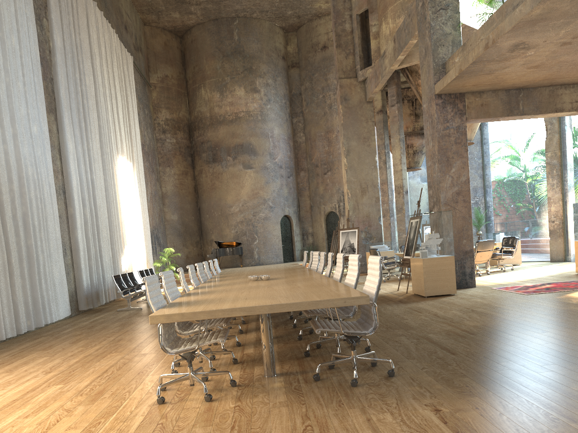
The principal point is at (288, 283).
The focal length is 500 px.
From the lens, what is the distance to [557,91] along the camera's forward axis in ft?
32.2

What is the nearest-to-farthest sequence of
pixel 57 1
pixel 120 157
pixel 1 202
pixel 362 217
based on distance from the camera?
pixel 1 202 < pixel 57 1 < pixel 120 157 < pixel 362 217

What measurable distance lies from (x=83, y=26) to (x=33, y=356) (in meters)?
10.4

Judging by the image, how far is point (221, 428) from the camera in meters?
3.31

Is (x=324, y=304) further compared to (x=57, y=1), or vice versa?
(x=57, y=1)

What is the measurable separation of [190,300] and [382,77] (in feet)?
39.5

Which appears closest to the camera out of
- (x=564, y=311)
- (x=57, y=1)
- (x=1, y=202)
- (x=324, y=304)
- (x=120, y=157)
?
(x=324, y=304)

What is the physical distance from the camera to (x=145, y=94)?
69.5ft

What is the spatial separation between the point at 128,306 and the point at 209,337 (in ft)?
25.9

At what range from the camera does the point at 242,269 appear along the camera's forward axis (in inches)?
404

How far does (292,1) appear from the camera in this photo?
69.9 feet

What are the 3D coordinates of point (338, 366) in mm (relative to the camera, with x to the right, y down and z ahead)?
(464, 783, 4662)

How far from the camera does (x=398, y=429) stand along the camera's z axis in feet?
9.92

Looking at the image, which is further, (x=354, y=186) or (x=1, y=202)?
(x=354, y=186)

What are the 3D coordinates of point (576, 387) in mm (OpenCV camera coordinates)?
(2040, 735, 3519)

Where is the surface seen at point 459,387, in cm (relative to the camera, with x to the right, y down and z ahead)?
(128, 78, 373)

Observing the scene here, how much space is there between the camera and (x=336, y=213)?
23.9m

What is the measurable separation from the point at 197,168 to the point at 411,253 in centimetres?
2971

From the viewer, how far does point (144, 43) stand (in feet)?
72.0

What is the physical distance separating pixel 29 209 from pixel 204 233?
1538 centimetres

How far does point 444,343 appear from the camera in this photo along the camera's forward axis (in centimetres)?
527

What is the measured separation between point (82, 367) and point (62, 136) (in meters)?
7.61

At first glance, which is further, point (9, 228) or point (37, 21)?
point (37, 21)
